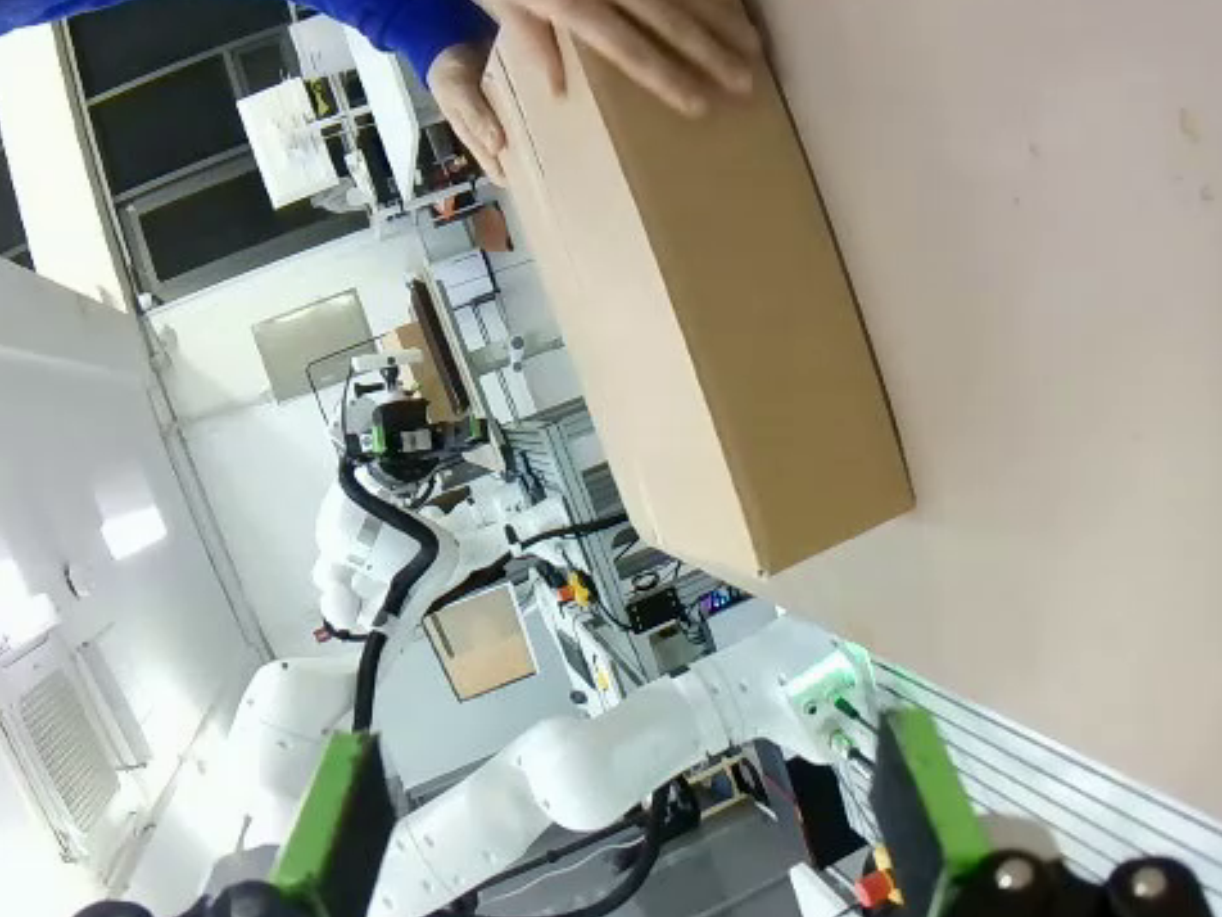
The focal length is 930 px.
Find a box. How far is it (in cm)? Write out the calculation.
Pixel: (686, 258)
Opposite edges: (620, 72), (798, 562)
Size in the image = √((798 − 620)² + (562 − 72)²) = 521 px
Actual size ≈ 26.8 cm
Depth = focal length × actual size ÷ size in the image = 930 × 26.8 ÷ 521 = 47.8 cm
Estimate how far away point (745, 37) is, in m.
0.435
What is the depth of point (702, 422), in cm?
47.0
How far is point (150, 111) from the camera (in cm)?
495.3
